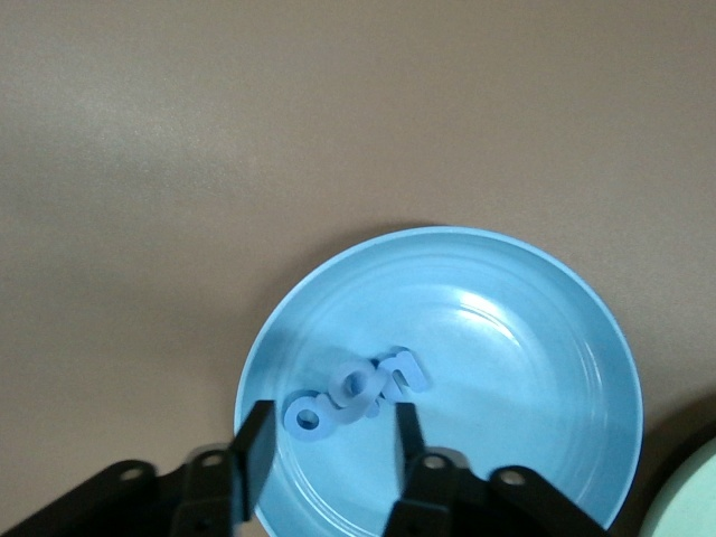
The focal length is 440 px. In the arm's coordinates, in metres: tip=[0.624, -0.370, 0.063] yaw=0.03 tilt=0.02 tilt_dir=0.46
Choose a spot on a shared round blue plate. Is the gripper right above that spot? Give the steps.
Shared round blue plate: at (523, 355)
Spot straight below the gripper: (339, 386)
Offset right in the picture ≈ 0.094 m
Offset up in the picture ≈ 0.013 m
Picture right, in the arm's axes = (cos(yaw), sin(yaw)) = (cos(0.03), sin(0.03)) = (1.000, 0.030)
Picture up, in the arm's axes = (-sin(yaw), cos(yaw)) = (-0.030, 1.000)
Move = offset right * picture right + offset up * picture up = 0.094 * (1.000, 0.030) + 0.013 * (-0.030, 1.000) = (0.094, 0.016) m
Goal = tip + move = (0.624, -0.370) + (0.094, 0.016) = (0.718, -0.354) m
Distance to move = sqrt(0.094^2 + 0.016^2) = 0.095 m
Lined up (within 0.02 m)? 0.095 >= 0.02, so no
